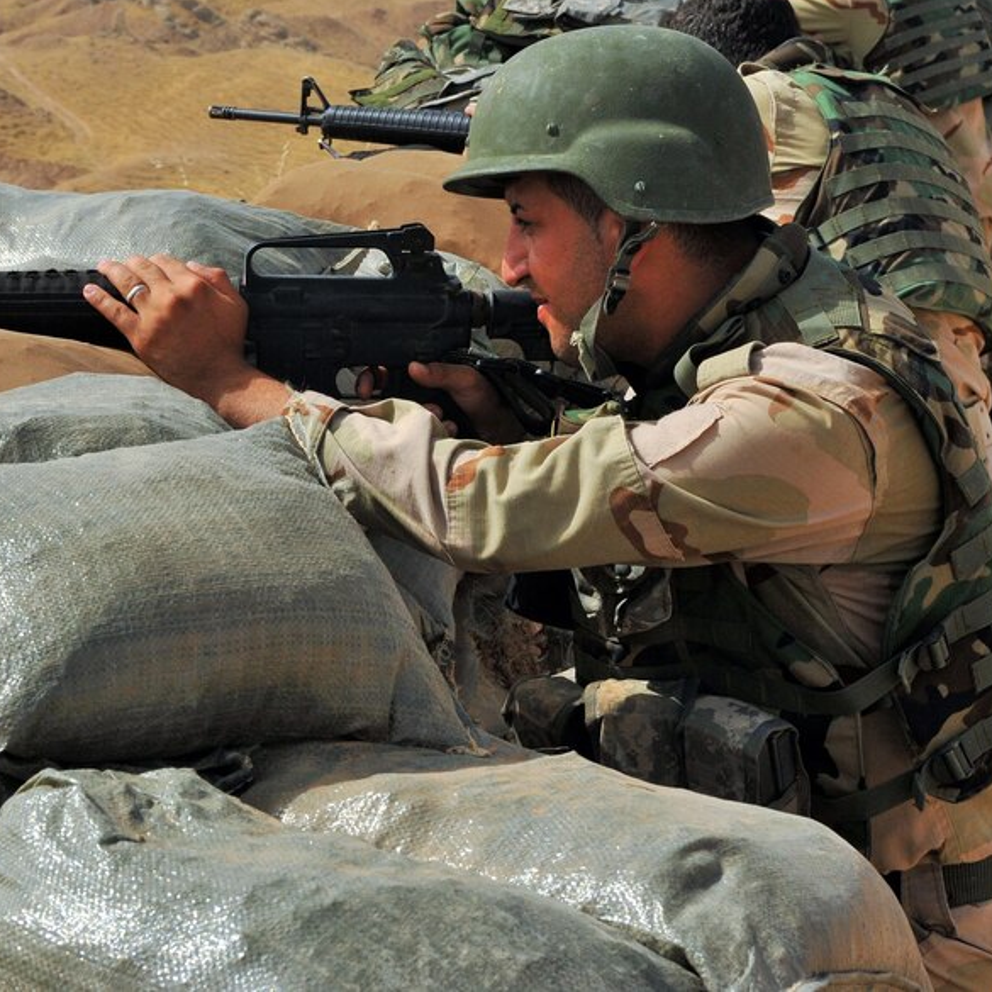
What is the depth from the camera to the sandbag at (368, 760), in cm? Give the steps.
Edge pixels: (235, 793), (495, 736)
True size across the view ~ 29.9 cm
Size in pixels = sqrt((495 - 235)**2 + (793 - 736)**2) = 266 px
Focal length ~ 1780 px
Depth = focal length * true size / size in pixels = 1780 * 29.9 / 266 = 200.1 cm
